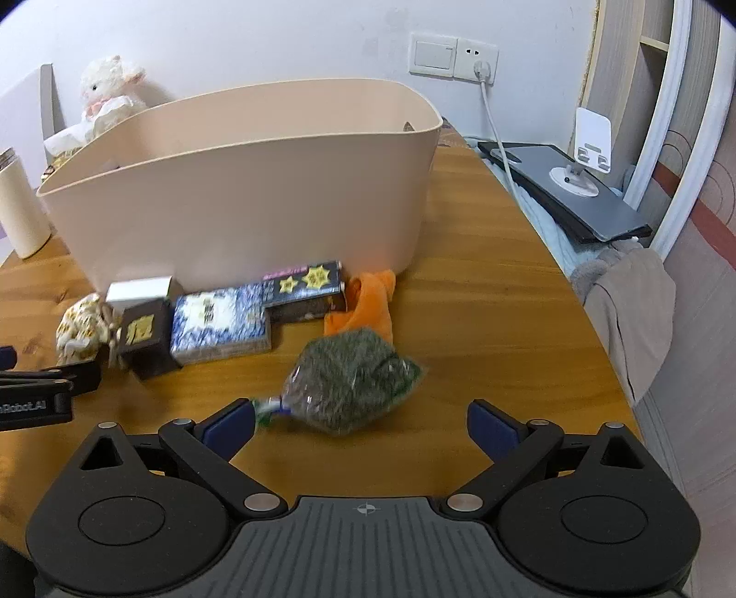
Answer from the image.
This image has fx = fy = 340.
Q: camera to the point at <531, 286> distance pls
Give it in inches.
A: 10.1 inches
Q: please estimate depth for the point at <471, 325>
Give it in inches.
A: 8.9 inches
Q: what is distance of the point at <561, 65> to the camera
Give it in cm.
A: 47.4 centimeters
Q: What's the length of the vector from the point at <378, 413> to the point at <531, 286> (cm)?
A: 17.3 centimeters
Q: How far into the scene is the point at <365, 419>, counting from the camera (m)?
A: 0.167 meters
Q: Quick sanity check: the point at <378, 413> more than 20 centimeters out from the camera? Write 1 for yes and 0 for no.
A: 0
